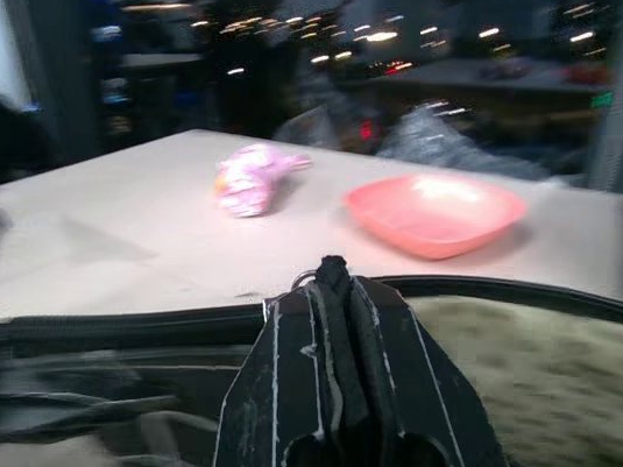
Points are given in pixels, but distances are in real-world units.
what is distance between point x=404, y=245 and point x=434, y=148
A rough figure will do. Around 61 cm.
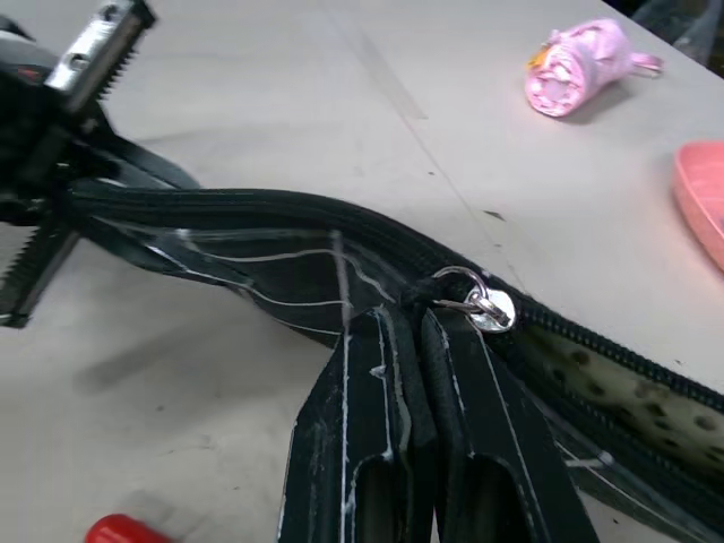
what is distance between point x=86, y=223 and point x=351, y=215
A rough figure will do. Around 10 cm.
